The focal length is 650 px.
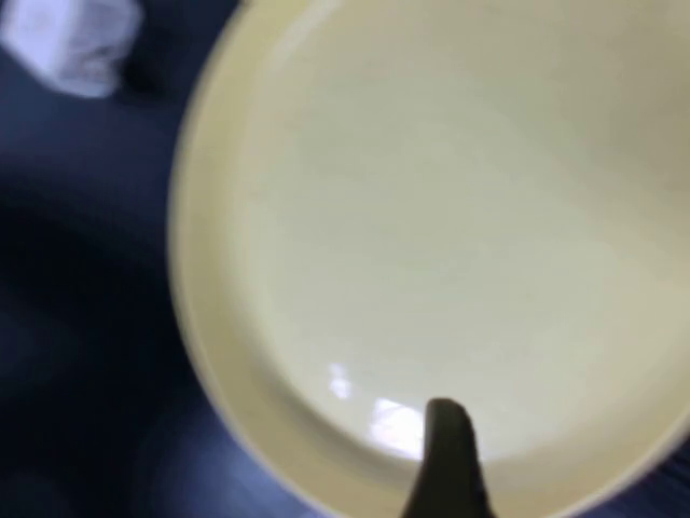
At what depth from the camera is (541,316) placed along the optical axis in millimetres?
188

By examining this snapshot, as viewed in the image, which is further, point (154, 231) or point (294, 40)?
point (154, 231)

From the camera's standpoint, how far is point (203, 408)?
27.2 cm

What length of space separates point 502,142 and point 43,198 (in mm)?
244

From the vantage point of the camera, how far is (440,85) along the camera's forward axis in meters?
0.208

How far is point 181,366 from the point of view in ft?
0.917

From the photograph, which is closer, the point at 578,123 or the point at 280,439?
the point at 578,123

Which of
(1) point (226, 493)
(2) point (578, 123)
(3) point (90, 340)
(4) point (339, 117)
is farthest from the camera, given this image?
(3) point (90, 340)

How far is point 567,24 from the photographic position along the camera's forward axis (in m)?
0.186

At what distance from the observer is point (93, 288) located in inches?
12.33

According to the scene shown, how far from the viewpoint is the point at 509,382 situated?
0.193m

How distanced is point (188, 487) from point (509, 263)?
6.69 inches

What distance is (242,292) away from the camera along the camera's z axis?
256 mm

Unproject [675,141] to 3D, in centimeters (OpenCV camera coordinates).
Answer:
(8.5, -3.4, 16.9)

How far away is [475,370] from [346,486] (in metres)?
0.064

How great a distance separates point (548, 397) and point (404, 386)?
0.153 feet

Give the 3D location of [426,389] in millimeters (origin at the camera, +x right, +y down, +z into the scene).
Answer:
(27, 37, 210)

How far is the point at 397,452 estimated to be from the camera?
216 millimetres

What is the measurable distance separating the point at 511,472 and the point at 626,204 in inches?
3.26

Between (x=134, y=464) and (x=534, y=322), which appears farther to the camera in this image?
(x=134, y=464)

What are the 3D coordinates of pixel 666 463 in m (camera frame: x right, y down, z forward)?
(0.085, 0.050, 0.173)

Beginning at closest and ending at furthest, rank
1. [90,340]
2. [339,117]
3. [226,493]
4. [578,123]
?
1. [578,123]
2. [339,117]
3. [226,493]
4. [90,340]
